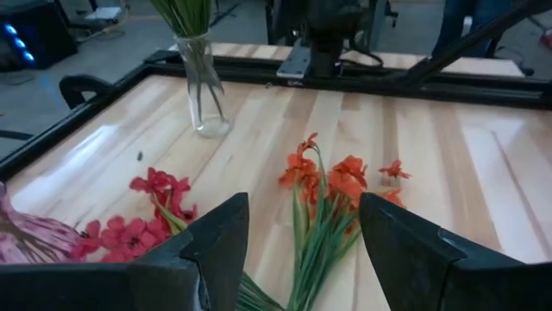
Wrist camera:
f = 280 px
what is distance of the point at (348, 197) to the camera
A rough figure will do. 11 inches
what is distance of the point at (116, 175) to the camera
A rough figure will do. 14 inches
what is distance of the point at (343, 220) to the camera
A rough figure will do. 11 inches
